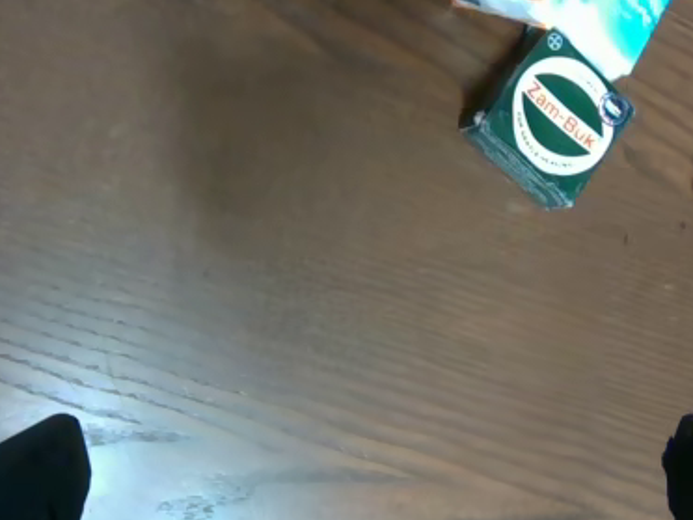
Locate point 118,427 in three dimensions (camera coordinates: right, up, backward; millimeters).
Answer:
(-97, -72, -265)

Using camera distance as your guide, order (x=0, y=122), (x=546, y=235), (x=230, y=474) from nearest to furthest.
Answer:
(x=0, y=122), (x=230, y=474), (x=546, y=235)

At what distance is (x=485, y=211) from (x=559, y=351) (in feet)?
0.28

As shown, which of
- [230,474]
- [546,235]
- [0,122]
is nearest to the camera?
[0,122]

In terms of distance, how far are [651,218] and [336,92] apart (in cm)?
18.4

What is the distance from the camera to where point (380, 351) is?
291 millimetres

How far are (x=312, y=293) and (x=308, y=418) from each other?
5.8 centimetres

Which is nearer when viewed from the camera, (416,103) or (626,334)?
(416,103)

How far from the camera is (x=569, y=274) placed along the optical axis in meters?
0.31

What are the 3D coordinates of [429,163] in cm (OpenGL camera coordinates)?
(4.0, 4.7, -29.1)

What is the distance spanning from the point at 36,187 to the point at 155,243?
0.172 ft

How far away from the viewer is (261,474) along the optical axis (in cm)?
28.0

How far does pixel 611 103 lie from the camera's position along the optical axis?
0.29 metres

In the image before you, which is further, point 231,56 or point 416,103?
point 416,103

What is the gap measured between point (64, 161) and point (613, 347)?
0.929 ft

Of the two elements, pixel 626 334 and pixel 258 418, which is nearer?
pixel 258 418

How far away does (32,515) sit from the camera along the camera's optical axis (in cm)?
8.5

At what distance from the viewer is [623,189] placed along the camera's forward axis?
1.039ft

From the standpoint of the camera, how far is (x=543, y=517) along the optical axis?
0.32 m

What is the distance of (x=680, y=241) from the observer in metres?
0.33

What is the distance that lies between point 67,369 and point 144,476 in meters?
0.06

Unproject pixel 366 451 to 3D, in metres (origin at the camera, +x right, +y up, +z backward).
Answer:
(0.010, -0.091, -0.291)

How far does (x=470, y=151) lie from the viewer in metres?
0.30
